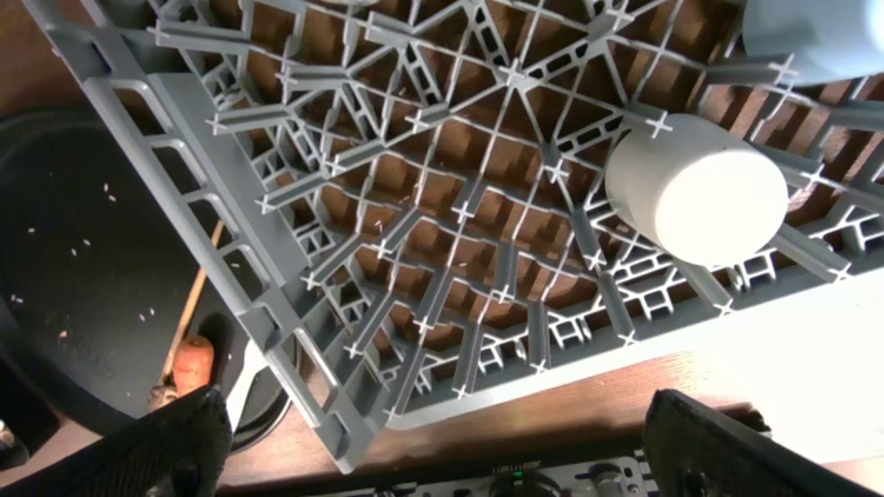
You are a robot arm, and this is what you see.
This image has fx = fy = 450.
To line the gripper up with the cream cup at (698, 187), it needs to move 11.8 cm right.
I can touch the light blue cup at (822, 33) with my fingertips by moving 16.9 cm right, 7.6 cm up and 14.7 cm forward.
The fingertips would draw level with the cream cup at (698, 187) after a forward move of 12.7 cm.
